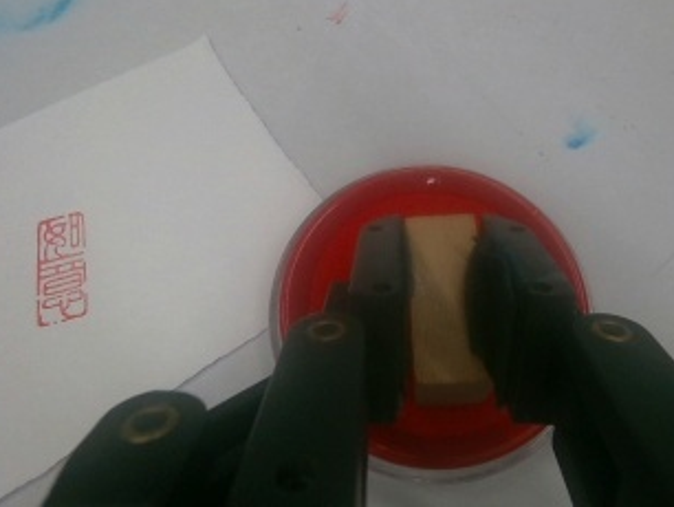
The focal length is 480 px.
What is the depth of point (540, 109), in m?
0.160
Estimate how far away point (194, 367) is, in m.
0.122
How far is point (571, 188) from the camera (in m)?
0.148
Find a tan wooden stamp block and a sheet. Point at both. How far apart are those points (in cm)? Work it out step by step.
Tan wooden stamp block: at (443, 309), depth ≈ 9.5 cm
Sheet: at (124, 199), depth ≈ 14.0 cm
Gap in the image plane ≈ 9.4 cm
Depth gap = 14.0 - 9.5 = 4.5 cm
Distance = √(gap in the image plane² + depth gap²) = √(9.4² + 4.5²) = 10.4 cm
